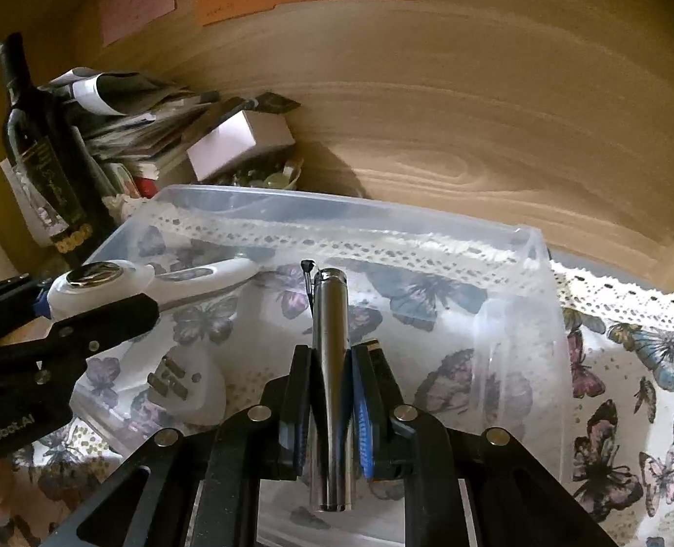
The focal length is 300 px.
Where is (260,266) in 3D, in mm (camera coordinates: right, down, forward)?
(-61, -6, 238)

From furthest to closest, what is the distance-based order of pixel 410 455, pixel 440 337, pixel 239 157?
pixel 239 157
pixel 440 337
pixel 410 455

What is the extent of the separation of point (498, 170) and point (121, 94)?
377 millimetres

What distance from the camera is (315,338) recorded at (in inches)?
4.81

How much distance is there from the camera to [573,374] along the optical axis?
0.149 meters

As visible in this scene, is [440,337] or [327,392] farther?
[440,337]

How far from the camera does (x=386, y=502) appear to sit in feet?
0.377

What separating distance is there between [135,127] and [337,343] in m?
0.243

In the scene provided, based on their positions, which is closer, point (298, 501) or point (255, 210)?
point (298, 501)

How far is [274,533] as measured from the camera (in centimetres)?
10.4

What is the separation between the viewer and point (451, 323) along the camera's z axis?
0.624 ft

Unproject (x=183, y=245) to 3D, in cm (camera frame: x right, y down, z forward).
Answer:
(-13.8, -2.6, 24.7)

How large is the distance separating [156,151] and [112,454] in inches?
9.21

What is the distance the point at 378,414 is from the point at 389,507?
0.082 metres

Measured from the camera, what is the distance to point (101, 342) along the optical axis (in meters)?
0.095

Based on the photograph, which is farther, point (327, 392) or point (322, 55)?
point (322, 55)

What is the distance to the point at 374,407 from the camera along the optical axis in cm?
8.2

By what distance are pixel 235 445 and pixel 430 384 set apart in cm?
12.8

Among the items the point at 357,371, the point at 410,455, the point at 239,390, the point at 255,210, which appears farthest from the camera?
the point at 255,210

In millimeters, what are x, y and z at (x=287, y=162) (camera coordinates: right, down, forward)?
(-45, -102, 260)

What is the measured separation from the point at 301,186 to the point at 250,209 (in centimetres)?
12.2

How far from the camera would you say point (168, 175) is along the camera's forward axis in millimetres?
234

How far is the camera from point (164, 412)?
150mm
